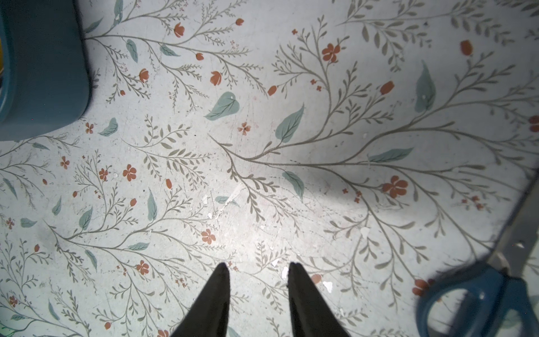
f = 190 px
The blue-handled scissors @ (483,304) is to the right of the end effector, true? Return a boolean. true
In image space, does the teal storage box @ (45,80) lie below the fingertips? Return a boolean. False.
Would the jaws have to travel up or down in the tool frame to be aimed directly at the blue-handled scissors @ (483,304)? Down.
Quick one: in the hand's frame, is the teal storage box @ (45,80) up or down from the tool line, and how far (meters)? Up 0.077 m.
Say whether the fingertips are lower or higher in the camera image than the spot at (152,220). Lower.
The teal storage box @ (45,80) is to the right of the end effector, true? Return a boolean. false
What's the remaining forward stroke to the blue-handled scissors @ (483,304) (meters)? 0.012 m.
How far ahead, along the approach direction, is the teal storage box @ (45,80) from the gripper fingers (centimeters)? About 10.8 cm.
